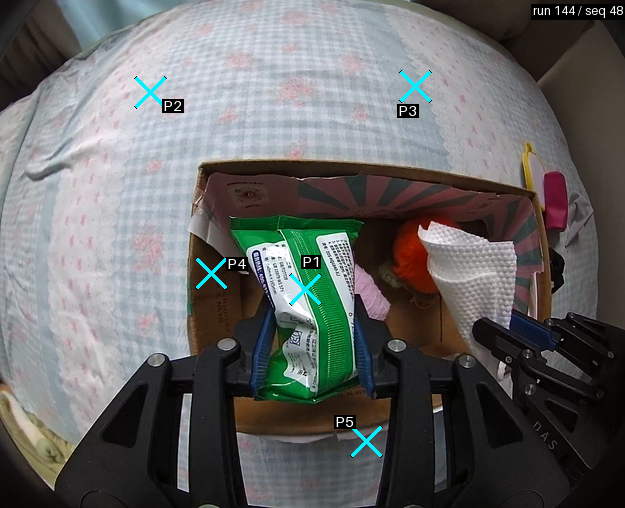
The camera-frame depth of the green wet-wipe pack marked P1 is 9.9 cm.
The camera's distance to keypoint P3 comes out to 29.0 cm.
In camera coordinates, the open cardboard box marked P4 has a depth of 15.0 cm.
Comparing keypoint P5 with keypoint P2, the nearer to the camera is keypoint P5.
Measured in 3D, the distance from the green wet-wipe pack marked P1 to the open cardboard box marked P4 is 8.2 cm.
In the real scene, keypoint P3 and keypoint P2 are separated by 40.7 cm, point to point.
